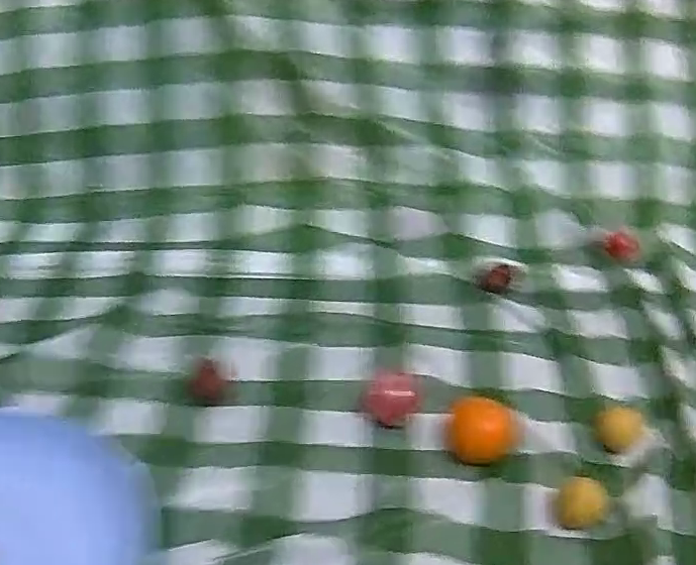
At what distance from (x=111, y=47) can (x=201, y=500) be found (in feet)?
1.404

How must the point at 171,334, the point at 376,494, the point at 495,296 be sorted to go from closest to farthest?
1. the point at 376,494
2. the point at 171,334
3. the point at 495,296

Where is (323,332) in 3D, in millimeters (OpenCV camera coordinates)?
(-16, 33, 502)

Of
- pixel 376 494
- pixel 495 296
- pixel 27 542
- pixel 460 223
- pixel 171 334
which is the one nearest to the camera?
pixel 27 542

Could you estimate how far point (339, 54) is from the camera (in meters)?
0.626

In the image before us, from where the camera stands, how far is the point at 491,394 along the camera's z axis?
1.482 ft

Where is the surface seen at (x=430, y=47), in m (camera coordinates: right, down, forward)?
(0.074, -0.207, 0.639)

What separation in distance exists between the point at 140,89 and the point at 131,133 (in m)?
0.040

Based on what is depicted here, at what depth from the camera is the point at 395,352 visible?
1.587 feet

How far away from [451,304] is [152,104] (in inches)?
12.25

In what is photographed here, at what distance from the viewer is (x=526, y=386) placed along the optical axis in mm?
459

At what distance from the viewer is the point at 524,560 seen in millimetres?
345

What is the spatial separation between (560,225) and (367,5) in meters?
0.248

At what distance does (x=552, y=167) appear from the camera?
638 mm

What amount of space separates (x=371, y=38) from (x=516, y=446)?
1.252ft

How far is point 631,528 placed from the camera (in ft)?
1.172

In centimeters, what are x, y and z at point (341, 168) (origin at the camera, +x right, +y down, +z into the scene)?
(-0.4, -9.5, 62.7)

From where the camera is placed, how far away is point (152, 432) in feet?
1.378

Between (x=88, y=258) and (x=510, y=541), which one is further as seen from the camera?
(x=88, y=258)

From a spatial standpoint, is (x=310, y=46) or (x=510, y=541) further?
(x=310, y=46)

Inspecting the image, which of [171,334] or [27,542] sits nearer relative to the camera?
[27,542]

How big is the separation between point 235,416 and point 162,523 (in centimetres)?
9.3

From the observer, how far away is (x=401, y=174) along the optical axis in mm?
623
